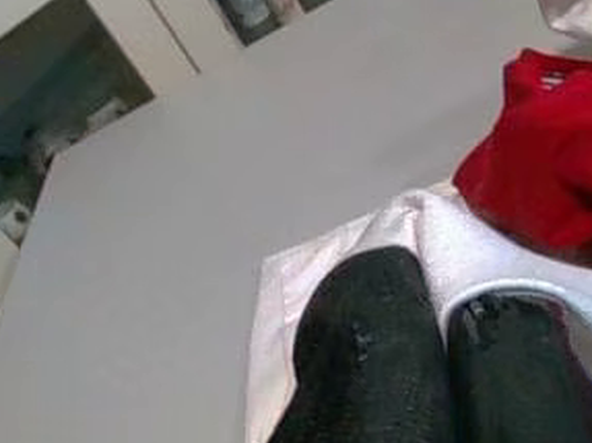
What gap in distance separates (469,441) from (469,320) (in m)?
0.01

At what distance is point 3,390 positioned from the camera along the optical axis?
0.54 m

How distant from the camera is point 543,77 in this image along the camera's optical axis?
0.39 meters

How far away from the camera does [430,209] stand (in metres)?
0.10

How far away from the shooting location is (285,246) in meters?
0.49

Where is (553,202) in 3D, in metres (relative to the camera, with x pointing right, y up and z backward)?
(0.101, 0.007, -0.320)

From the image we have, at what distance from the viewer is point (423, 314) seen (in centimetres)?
7.8

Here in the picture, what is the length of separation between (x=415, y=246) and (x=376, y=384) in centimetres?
3.2

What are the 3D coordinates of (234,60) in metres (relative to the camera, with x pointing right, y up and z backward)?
(-0.060, 0.159, -0.835)

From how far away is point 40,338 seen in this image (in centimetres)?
57.0

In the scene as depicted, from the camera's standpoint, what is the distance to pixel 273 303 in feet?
1.45

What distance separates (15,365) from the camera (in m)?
0.56

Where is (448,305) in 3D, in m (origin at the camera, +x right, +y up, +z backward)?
(0.015, -0.008, -0.081)

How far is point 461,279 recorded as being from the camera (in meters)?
0.09
